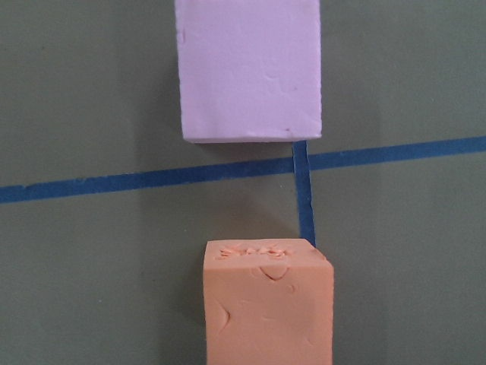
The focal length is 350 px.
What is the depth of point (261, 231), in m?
0.218
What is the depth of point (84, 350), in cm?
21.7
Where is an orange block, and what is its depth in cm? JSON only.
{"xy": [267, 305], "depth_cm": 15.9}
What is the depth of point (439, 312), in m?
0.231
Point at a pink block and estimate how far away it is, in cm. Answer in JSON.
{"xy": [246, 68], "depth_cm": 15.1}
